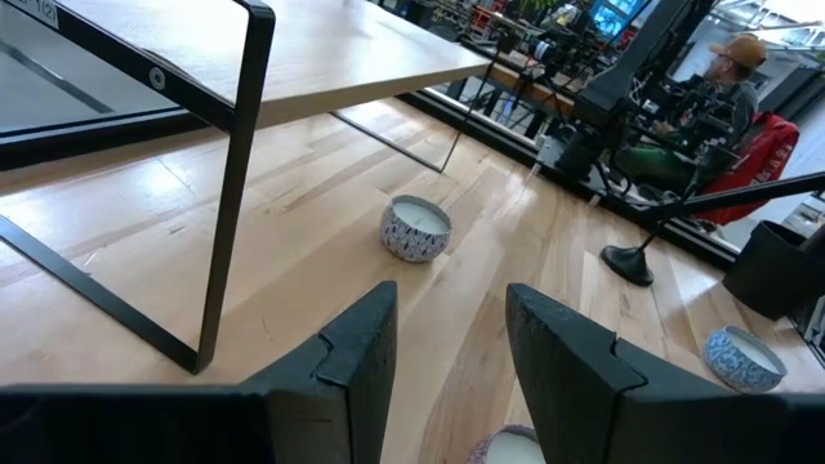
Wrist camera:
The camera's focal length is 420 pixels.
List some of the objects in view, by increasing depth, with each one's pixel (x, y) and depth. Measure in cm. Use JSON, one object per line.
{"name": "black metal frame shelf", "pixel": [237, 120], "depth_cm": 13.8}
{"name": "patterned candle bowl", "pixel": [415, 230], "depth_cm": 34.2}
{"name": "patterned candle bowl", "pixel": [740, 360], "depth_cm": 38.2}
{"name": "black round stand", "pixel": [630, 264], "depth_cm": 52.2}
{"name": "black bin", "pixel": [771, 275], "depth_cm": 57.1}

